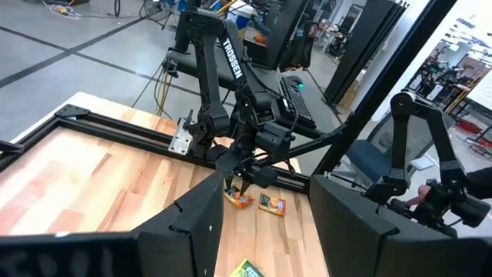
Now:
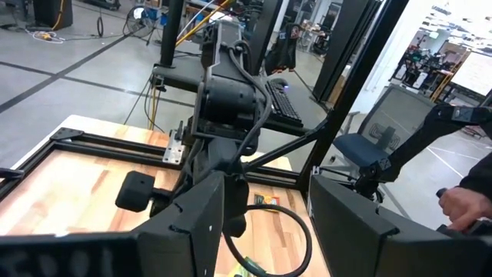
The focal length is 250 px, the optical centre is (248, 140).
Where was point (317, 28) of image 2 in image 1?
[335, 29]
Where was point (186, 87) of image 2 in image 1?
[199, 75]
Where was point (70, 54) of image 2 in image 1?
[85, 31]
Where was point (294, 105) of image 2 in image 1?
[308, 105]
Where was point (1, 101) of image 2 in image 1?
[13, 71]
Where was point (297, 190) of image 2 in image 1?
[304, 194]
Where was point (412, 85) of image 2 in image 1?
[426, 97]
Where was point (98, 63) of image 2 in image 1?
[111, 43]
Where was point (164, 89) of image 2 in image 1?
[176, 75]
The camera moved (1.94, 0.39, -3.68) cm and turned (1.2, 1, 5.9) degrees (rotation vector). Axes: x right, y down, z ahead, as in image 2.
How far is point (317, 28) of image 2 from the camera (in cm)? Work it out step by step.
Same point in image 1: (335, 29)
Lens distortion: small
Without the rotation = (335, 29) rotated by (-1.2, -1, -5.9) degrees = (318, 28)
Disparity in x = 318 - 317 = 1 px, too small to triangulate
Depth by eye ~ 480.3 cm
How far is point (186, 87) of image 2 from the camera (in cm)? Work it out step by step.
Same point in image 1: (199, 75)
Lens distortion: small
Without the rotation = (199, 75) rotated by (-1.2, -1, -5.9) degrees = (189, 86)
Disparity in x = 189 - 186 = 3 px, too small to triangulate
Depth by eye ~ 98.0 cm
